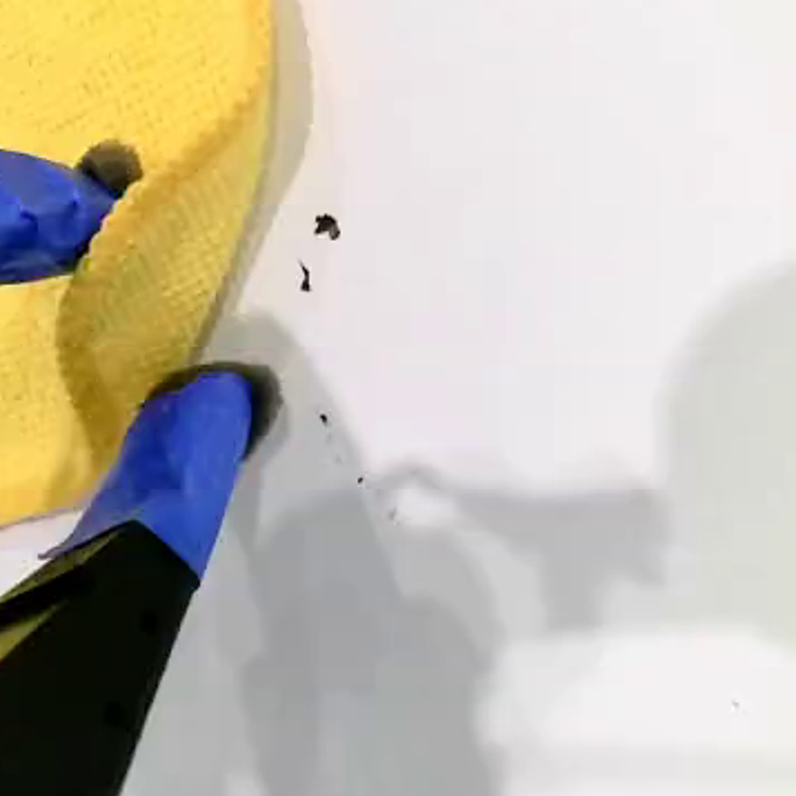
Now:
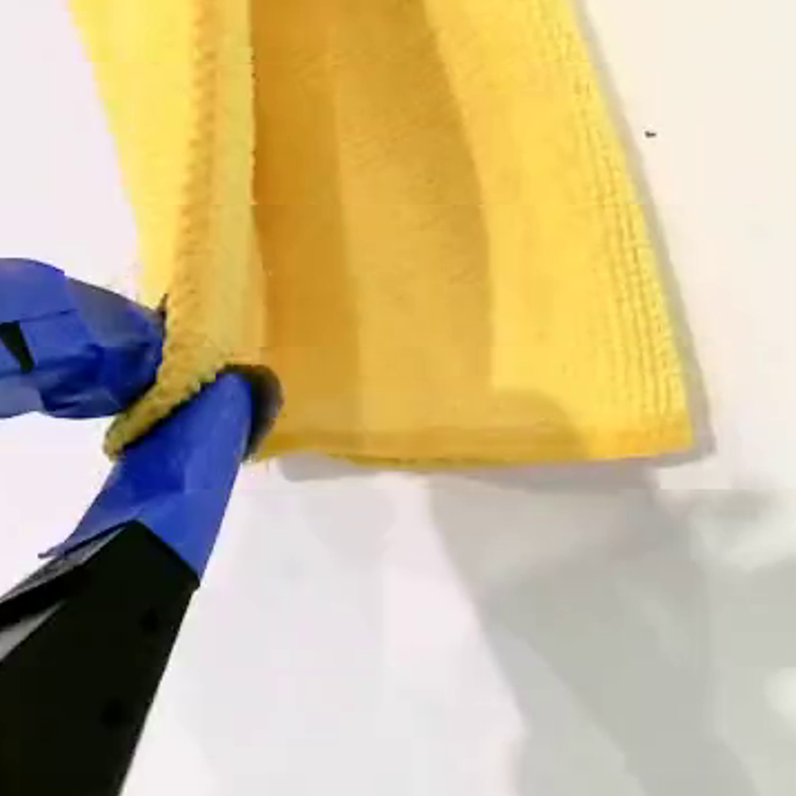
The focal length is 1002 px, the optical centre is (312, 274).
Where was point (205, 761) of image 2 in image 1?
out of view
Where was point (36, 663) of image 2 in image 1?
on the gripper
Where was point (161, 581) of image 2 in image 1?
on the gripper
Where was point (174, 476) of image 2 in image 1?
on the gripper
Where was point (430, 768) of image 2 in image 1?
out of view
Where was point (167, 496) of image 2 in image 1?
on the gripper
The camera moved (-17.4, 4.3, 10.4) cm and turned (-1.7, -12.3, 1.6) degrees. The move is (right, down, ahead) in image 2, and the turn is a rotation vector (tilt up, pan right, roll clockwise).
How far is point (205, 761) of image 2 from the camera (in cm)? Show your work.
Same point in image 1: out of view, so can't triangulate
Depth ≈ 20.0 cm
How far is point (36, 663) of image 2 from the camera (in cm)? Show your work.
Same point in image 1: it moves with the camera, so can't triangulate
Depth ≈ 8.3 cm
